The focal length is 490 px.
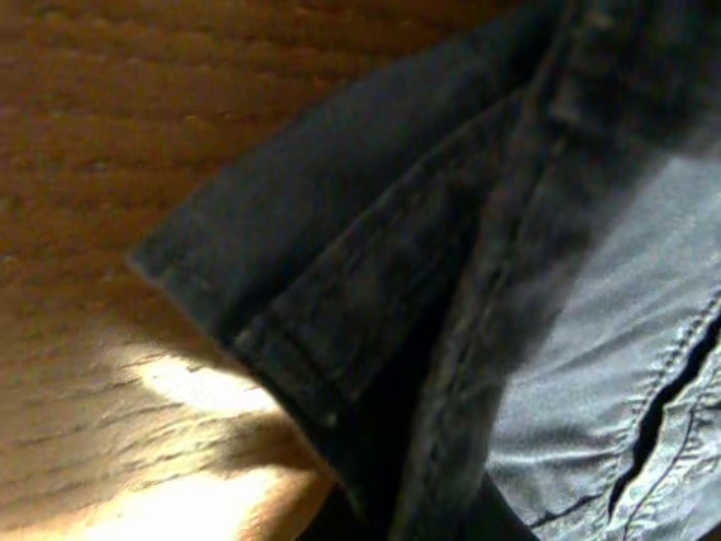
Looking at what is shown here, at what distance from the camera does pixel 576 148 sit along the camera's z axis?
0.252ft

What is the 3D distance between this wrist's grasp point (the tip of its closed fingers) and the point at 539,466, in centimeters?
3.5

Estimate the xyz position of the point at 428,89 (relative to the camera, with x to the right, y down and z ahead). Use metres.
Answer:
(0.009, -0.024, 0.065)

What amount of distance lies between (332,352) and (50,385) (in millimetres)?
34

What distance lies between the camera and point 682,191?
91 mm

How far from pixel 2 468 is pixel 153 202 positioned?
3.8 cm

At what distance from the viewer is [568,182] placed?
0.255ft

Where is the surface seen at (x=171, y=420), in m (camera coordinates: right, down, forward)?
(-0.026, 0.021, 0.071)

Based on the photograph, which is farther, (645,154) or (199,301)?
(645,154)

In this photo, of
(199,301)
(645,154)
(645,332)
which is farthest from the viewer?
(645,332)

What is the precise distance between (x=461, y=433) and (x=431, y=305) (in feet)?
0.069

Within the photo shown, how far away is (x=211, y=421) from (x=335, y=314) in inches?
0.97

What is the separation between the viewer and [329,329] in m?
0.070

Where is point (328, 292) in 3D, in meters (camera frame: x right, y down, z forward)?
(-0.004, 0.003, 0.069)

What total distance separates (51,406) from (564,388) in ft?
0.291

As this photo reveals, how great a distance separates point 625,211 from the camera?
85 mm

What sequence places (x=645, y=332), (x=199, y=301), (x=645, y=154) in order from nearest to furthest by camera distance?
(x=199, y=301) → (x=645, y=154) → (x=645, y=332)

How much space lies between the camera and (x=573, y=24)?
0.232 feet

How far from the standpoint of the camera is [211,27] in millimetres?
48

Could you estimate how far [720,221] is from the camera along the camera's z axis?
0.329ft

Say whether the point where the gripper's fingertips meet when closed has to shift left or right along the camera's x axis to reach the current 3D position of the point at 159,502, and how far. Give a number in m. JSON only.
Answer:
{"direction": "left", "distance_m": 0.039}

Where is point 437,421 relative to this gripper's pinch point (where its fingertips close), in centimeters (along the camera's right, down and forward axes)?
(0.4, -1.0, -1.8)

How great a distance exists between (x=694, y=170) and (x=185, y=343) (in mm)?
96

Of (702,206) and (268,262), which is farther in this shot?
(702,206)

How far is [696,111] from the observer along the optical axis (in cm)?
8.5
